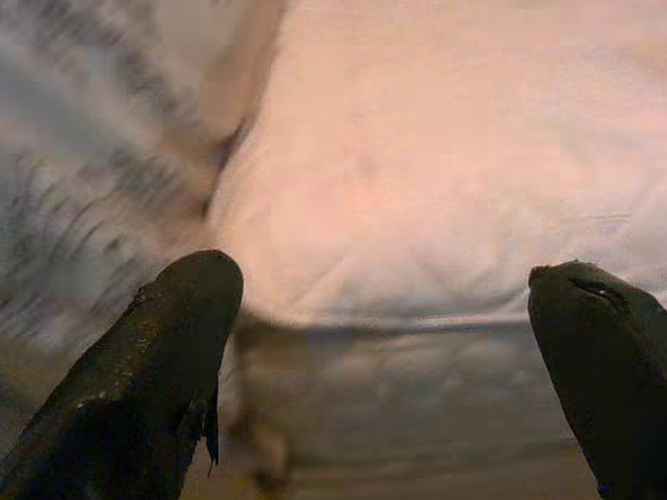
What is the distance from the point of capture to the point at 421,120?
54.4cm

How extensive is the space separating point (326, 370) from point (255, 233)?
0.146 meters

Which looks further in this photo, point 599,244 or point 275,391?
point 275,391

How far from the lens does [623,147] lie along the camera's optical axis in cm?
43.5

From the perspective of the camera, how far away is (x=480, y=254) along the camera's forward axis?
387mm

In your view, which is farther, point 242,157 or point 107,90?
point 242,157

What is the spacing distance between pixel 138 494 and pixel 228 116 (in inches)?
21.33

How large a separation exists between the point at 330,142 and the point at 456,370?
0.290 meters

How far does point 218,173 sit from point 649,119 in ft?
1.503

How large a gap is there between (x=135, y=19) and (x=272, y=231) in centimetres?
23.1

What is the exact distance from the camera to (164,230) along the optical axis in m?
0.382

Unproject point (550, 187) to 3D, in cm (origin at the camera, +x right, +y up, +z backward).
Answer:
(19.8, 5.7, -41.4)

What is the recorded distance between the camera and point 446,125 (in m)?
0.522

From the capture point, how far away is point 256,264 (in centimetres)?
41.7

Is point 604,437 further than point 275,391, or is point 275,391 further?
point 275,391

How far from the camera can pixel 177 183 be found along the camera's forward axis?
42.7cm

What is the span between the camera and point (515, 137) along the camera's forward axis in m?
0.479

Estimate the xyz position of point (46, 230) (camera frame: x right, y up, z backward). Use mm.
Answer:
(-162, 11, -264)

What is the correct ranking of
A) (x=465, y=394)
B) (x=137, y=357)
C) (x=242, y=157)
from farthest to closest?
1. (x=242, y=157)
2. (x=465, y=394)
3. (x=137, y=357)

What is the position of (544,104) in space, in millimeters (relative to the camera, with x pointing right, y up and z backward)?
(243, 167, -519)

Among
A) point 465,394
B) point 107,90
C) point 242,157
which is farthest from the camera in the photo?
point 242,157

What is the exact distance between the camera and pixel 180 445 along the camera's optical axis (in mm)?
73

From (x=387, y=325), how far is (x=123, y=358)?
0.344m
